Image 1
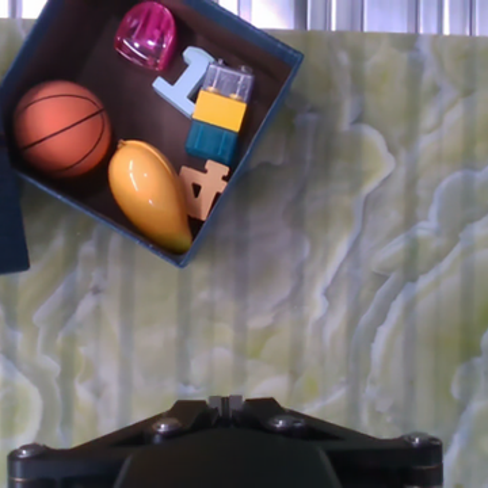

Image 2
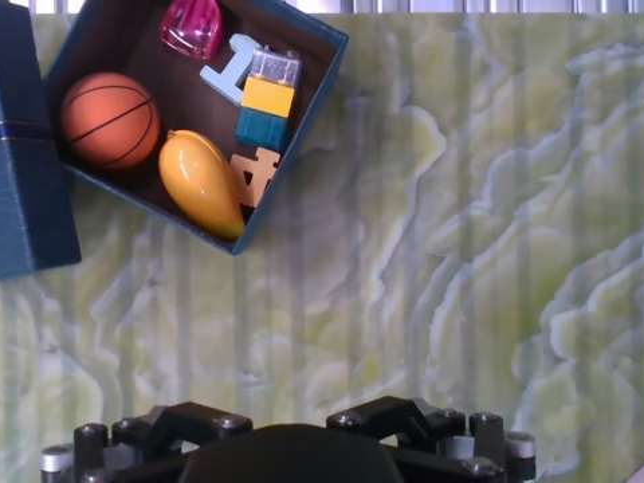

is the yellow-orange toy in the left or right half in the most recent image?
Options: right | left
left
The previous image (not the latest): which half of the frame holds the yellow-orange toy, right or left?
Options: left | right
left
